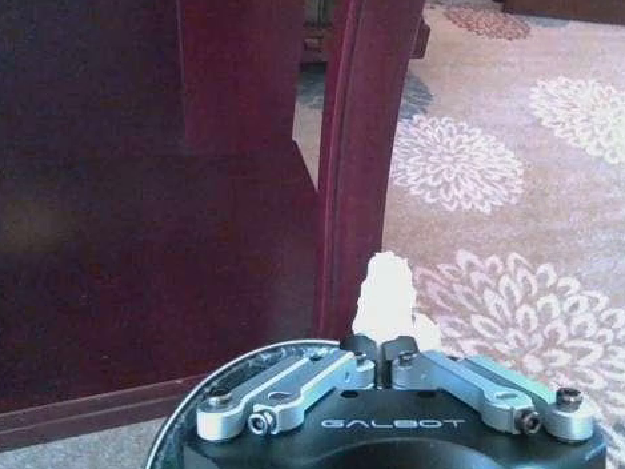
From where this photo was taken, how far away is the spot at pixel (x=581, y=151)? Roughly 117.1 centimeters
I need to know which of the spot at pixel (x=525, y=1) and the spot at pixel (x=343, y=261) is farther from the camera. The spot at pixel (x=525, y=1)
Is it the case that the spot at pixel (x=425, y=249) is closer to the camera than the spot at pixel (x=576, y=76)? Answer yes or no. Yes
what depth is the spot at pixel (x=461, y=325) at Roughly 77.9 centimeters
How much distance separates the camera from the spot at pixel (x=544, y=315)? Roughly 80.8 centimeters
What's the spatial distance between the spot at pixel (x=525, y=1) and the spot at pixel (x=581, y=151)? Roughly 86.2 centimeters
